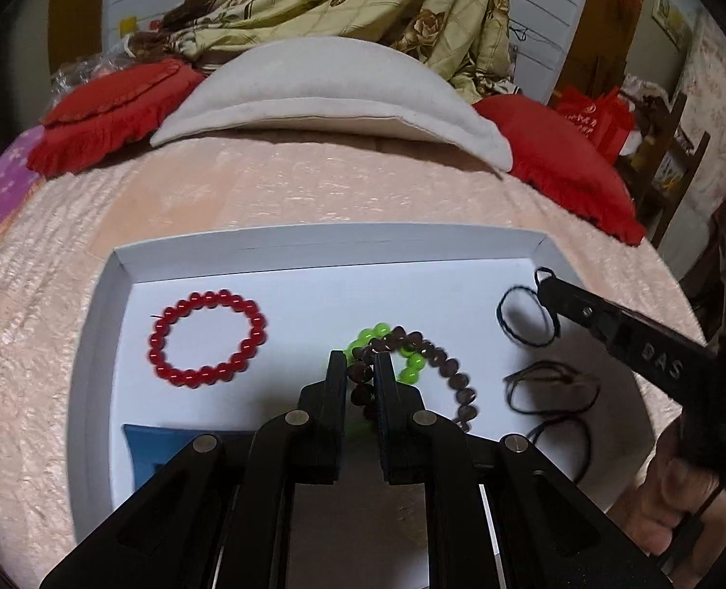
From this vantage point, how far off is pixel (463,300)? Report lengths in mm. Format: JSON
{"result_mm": 201}
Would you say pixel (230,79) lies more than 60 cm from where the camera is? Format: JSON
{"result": false}
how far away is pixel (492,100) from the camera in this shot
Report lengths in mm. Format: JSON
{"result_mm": 442}
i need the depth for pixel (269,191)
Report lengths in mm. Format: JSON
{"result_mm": 238}
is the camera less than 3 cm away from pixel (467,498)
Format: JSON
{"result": false}
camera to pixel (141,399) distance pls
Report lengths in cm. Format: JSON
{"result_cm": 11.9}
